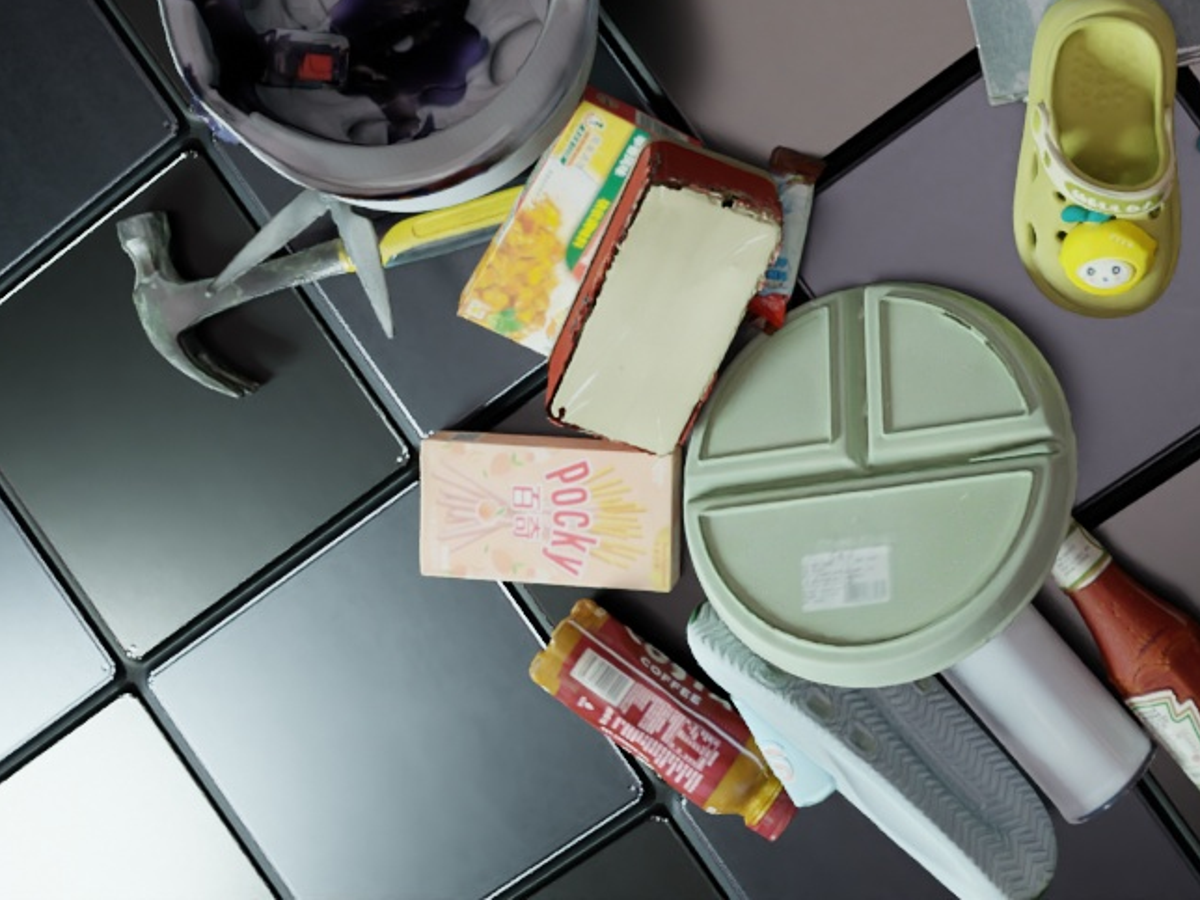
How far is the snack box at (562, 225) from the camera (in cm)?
98.0
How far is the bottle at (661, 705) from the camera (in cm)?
100.6
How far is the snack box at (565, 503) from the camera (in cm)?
102.5
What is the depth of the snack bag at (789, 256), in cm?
98.3
